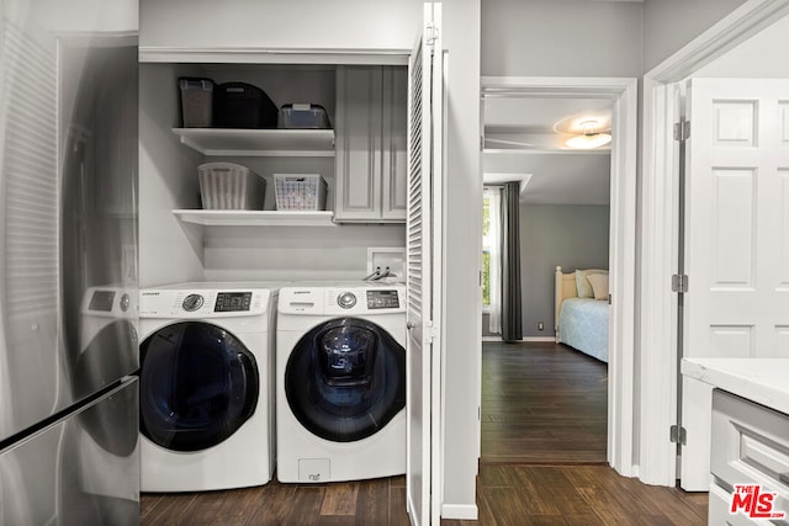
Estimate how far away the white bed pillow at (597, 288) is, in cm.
569.9
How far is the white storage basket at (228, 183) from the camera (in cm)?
261.9
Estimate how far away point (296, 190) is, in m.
2.666
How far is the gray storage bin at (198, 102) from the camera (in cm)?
257.2
